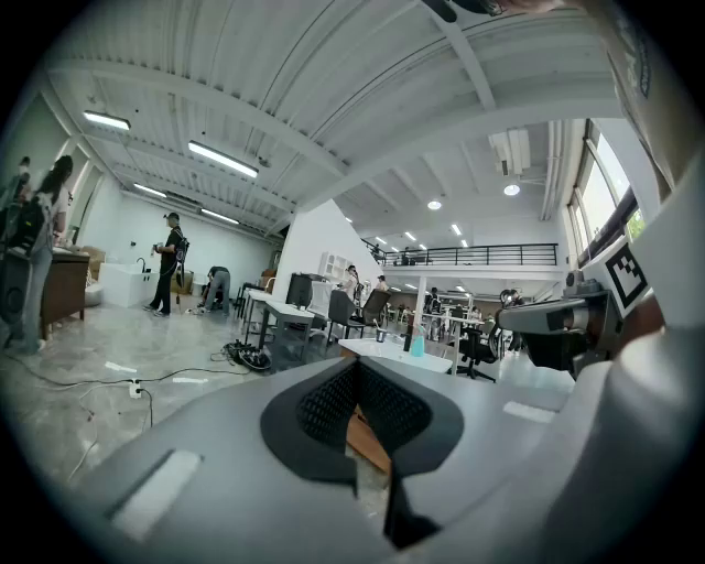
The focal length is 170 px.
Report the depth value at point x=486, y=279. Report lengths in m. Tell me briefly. By my estimate, point x=486, y=279 is 5.03 m from the camera.
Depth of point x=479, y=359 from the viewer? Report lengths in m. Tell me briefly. The distance between the lens and point x=479, y=359 is 1.50 m.
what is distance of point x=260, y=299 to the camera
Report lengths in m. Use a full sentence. From the viewpoint of this photo, point x=260, y=299 is 2.14 m away.
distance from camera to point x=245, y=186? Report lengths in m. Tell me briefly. Point x=245, y=186 sits 2.70 m from the camera.
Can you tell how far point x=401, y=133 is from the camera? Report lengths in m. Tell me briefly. The camera sees point x=401, y=133 at a depth of 1.40 m.
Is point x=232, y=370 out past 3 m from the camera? No
